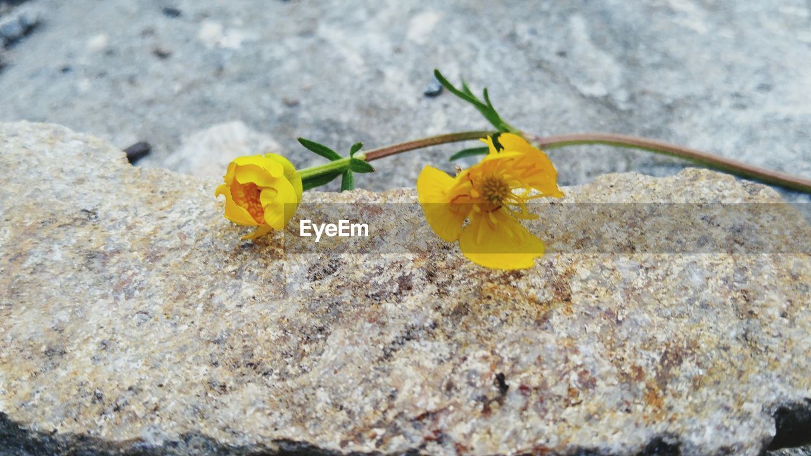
Prompt: Is the yellow flower at <490, 202>'s width under 0.01 m?
Response: No.

Prompt: How far from the camera would you say the yellow flower bud at <261, 192> is?
Response: ~0.184 m.

Prompt: Looking at the yellow flower bud at <261, 192>, how wide is it?
Response: ~0.014 m.

Prompt: In three-dimensional space, how far apart are the green leaf at <475, 102> and the yellow petal at <498, 242>?
Response: ~0.046 m.

